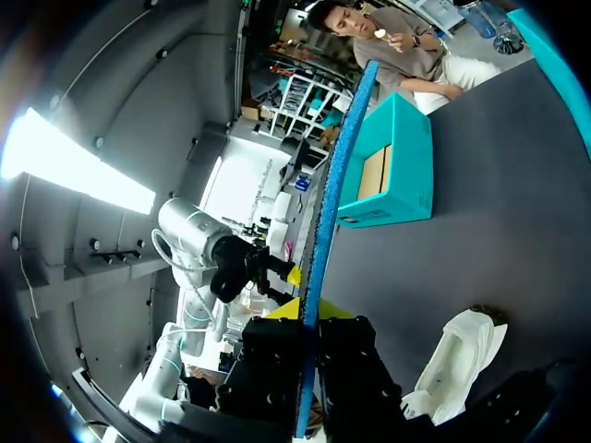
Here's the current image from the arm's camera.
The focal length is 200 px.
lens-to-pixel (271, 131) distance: 4.43 m
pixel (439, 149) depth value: 0.38 m
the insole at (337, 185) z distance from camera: 0.08 m
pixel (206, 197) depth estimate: 4.26 m
